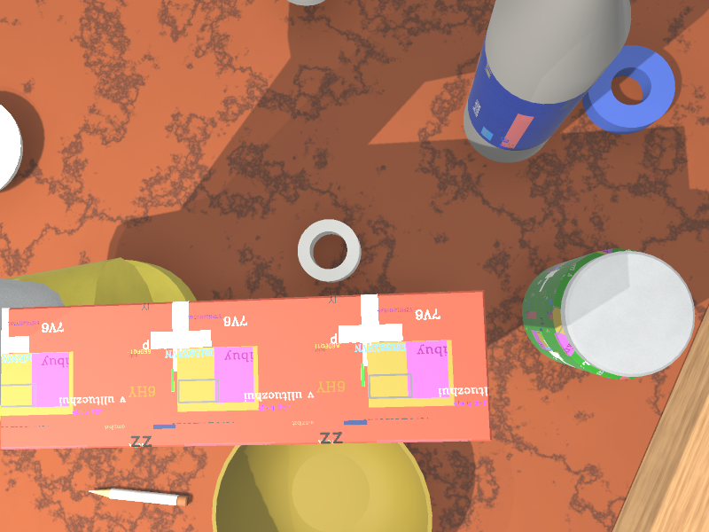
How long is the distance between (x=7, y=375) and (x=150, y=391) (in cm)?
6.3

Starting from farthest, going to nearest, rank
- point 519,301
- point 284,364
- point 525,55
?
point 519,301, point 525,55, point 284,364

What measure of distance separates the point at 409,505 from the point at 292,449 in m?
0.107

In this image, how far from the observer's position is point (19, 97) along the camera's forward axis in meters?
0.571

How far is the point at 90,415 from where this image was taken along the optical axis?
25.7 cm

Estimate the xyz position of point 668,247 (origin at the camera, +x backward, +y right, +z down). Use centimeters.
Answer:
(-51.1, 26.2, -1.5)

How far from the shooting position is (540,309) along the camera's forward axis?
442 millimetres

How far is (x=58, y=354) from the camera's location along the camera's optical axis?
0.855ft

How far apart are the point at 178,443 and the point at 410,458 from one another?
9.40 inches

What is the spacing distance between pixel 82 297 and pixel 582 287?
0.311m

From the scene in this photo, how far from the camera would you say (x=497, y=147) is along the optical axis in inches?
19.29

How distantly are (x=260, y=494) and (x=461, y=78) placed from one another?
39.3cm

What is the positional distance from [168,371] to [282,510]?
306 millimetres

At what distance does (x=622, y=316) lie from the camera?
38.0 centimetres

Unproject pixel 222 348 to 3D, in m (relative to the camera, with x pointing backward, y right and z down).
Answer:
(-0.255, -0.055, 0.034)

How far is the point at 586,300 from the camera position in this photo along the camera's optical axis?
38.3cm

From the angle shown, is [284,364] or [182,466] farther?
[182,466]

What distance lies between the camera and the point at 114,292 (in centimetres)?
40.5

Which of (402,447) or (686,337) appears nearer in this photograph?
(686,337)

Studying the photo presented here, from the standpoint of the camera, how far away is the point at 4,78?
22.57 inches

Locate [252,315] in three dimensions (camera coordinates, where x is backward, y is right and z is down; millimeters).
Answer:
(-255, -43, 20)

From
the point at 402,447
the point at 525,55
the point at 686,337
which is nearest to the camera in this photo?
the point at 525,55

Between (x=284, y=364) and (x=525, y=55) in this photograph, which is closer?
(x=284, y=364)
